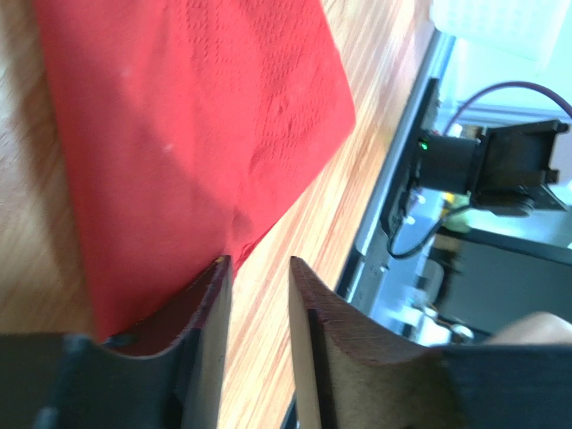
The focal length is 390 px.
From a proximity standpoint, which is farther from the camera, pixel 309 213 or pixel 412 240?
pixel 412 240

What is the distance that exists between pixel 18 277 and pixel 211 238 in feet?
0.183

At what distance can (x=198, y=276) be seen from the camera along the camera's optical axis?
0.405 ft

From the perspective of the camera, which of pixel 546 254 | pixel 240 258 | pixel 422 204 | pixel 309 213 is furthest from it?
pixel 546 254

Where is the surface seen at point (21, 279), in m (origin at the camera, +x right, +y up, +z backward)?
(-0.061, -0.015, -0.085)

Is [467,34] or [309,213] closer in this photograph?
[309,213]

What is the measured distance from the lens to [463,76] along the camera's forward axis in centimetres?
69.7

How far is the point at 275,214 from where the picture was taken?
161mm

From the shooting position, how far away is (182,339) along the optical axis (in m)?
0.070

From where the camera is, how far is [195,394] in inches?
2.76

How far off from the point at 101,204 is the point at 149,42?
39 millimetres

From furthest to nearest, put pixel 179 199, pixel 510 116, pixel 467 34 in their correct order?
1. pixel 510 116
2. pixel 467 34
3. pixel 179 199

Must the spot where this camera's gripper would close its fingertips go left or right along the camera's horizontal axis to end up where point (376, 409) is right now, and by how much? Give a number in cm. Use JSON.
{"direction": "right", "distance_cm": 2.2}

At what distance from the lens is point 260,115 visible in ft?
0.459

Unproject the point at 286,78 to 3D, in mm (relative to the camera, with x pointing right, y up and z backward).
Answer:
(0, 52, -149)

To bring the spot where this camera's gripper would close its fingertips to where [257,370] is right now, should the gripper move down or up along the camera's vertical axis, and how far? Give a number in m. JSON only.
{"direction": "down", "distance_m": 0.069}

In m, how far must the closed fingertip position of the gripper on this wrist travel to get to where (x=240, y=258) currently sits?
0.012

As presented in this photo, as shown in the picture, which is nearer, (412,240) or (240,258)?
(240,258)

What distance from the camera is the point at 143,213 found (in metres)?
0.100

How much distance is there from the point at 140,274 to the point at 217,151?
0.143ft

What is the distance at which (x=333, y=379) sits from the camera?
0.061 metres

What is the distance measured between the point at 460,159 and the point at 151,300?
0.387 m

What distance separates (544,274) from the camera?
4.048 m

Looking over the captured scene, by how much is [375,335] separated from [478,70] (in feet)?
2.406

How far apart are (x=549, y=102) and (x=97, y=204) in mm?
805

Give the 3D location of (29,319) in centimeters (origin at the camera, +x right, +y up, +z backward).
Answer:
(-6.2, -2.6, -8.9)

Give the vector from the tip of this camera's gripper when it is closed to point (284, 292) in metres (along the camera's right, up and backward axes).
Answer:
(0.009, -0.026, -0.082)
